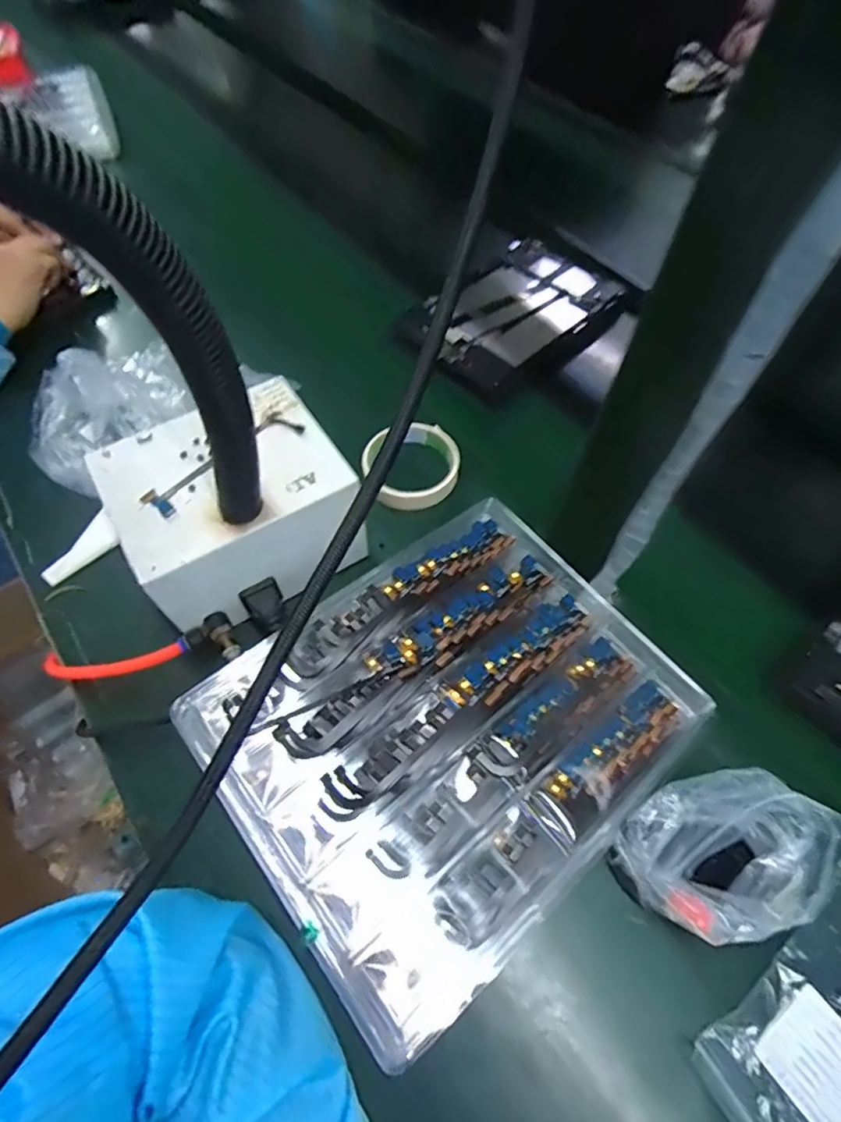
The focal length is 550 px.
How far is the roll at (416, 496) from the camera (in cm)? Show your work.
Endpoints: (360, 465), (460, 465)
Real size ≈ 9.3 cm
Size in pixels = 460 - 360 = 100 px
Depth = focal length * real size / size in pixels = 550 * 9.3 / 100 = 51.1 cm
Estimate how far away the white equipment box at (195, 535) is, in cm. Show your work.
Endpoints: (124, 557), (346, 460)
Real size ≈ 18.8 cm
Size in pixels = sqrt((346 - 124)^2 + (557 - 460)^2) = 242 px
Depth = focal length * real size / size in pixels = 550 * 18.8 / 242 = 42.7 cm
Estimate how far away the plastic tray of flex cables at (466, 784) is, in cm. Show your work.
Endpoints: (616, 609), (302, 941)
Real size ≈ 29.0 cm
Size in pixels = sqrt((616 - 302)^2 + (941 - 609)^2) = 457 px
Depth = focal length * real size / size in pixels = 550 * 29.0 / 457 = 34.9 cm
